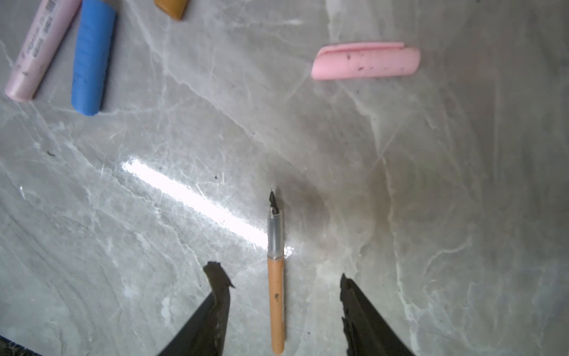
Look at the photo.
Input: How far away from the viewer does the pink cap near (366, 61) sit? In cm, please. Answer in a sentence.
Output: It's about 11.0 centimetres away.
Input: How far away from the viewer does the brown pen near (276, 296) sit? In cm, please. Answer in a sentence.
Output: It's about 14.3 centimetres away.
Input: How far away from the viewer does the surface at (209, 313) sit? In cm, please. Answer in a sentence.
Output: It's about 7.1 centimetres away.
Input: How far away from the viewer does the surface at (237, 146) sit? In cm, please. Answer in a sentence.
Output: It's about 13.1 centimetres away.
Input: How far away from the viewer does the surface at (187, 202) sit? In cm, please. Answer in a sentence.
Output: It's about 13.9 centimetres away.
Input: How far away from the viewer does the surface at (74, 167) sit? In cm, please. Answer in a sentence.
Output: It's about 13.5 centimetres away.
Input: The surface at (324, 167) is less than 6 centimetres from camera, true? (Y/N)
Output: N
